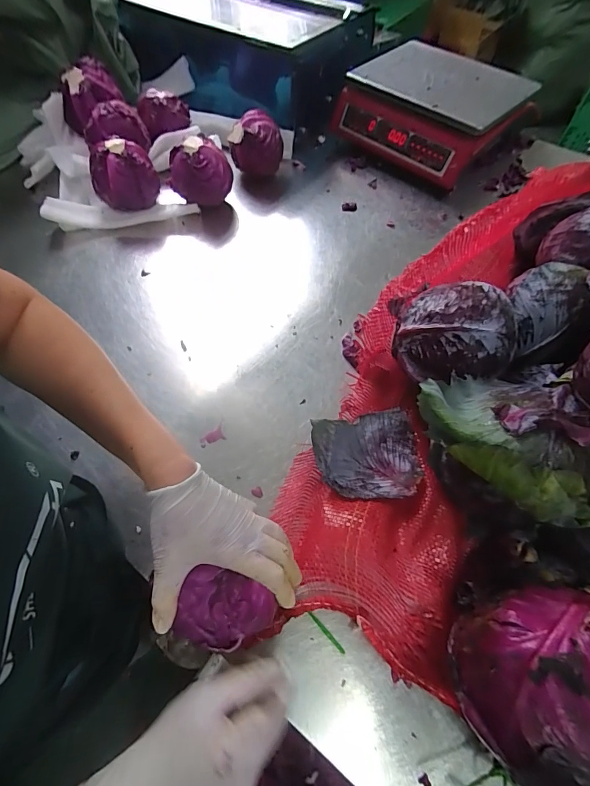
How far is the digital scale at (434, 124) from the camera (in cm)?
67.3
